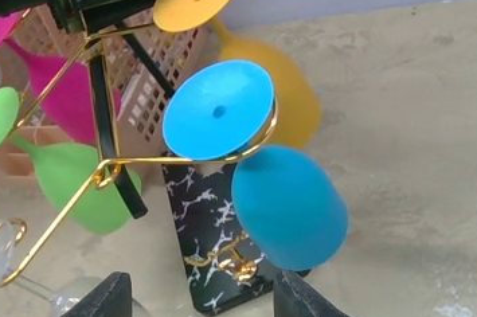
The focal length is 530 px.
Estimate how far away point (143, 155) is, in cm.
74.4
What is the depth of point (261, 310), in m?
0.576
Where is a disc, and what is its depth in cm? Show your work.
Position in the image: (221, 106)
Edge pixels: (164, 138), (272, 84)
Apparent size = √((272 − 164)² + (138 − 84)²) = 121 px
Actual size ≈ 7.4 cm
Distance = focal length × actual size ÷ apparent size = 530 × 7.4 ÷ 121 = 32.4 cm
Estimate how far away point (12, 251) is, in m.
0.371
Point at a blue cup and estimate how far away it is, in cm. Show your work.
Position in the image: (290, 207)
Edge pixels: (248, 233), (330, 181)
Apparent size = √((330 − 248)² + (233 − 181)²) = 97 px
Actual size ≈ 7.3 cm
Distance = focal length × actual size ÷ apparent size = 530 × 7.3 ÷ 97 = 39.9 cm
